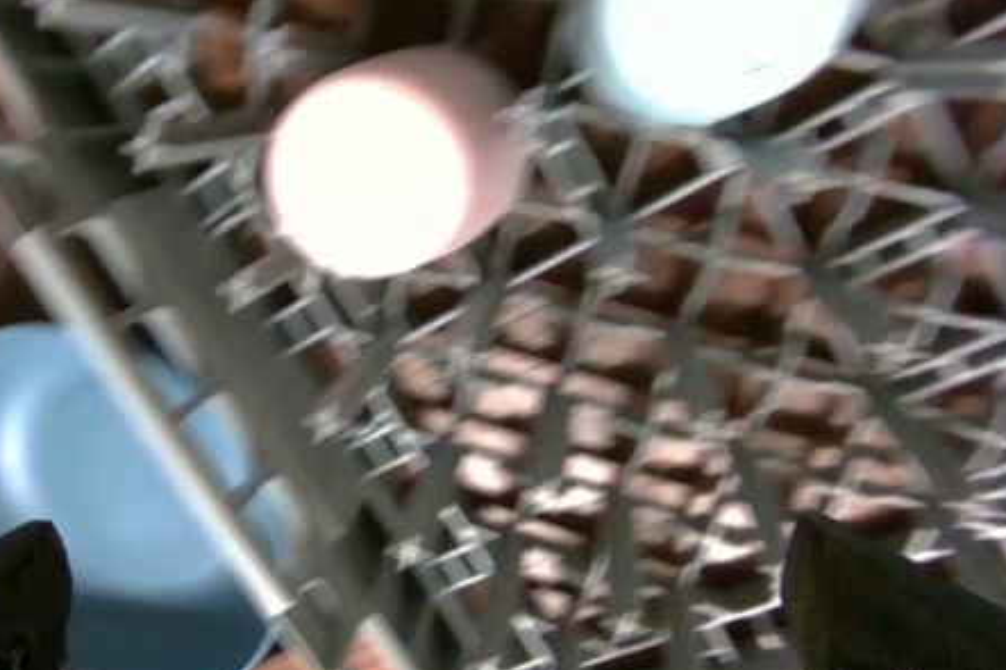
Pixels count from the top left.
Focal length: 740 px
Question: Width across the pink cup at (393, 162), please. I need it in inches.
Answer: That'd be about 2.8 inches.

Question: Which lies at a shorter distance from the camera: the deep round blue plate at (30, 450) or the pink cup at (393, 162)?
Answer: The pink cup, I think.

